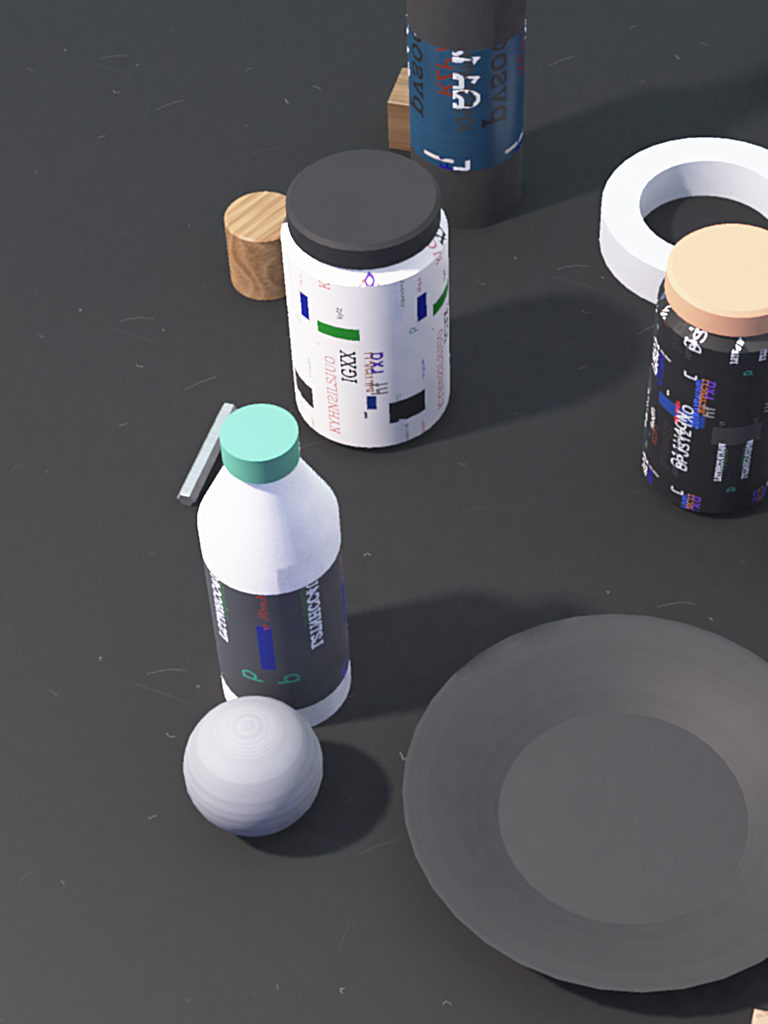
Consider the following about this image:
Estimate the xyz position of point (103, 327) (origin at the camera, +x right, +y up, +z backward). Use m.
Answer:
(-0.145, 0.095, -1.031)

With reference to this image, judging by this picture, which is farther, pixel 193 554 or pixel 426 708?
pixel 193 554

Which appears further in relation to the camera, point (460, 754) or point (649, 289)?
point (649, 289)

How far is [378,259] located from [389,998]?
31.6cm

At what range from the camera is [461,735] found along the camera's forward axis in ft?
2.747

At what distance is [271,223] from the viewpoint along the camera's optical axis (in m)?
1.017

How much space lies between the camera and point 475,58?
38.96 inches

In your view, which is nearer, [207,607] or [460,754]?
[460,754]

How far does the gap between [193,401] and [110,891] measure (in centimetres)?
27.8

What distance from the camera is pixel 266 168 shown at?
1112 mm

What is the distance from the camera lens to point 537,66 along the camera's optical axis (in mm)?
1166

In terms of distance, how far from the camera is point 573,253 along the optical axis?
1.057 m

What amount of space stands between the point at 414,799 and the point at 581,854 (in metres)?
0.071

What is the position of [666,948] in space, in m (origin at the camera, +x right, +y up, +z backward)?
(0.109, -0.169, -0.773)

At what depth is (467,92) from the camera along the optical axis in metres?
1.005

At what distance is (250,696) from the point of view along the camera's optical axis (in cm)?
81.6

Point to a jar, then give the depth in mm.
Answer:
(711, 373), 860 mm

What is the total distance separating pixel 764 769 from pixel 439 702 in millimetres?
138
